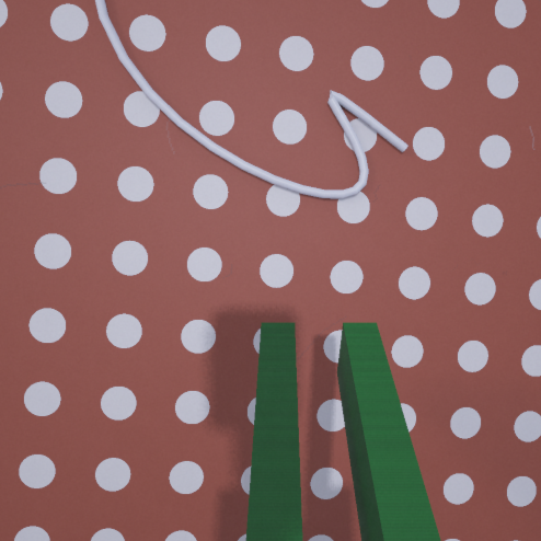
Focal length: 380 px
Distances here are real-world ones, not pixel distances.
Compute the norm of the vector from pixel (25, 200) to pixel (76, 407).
88 mm
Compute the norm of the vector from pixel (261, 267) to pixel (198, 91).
78 mm
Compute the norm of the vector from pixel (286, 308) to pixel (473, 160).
106 mm
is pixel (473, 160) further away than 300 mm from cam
no
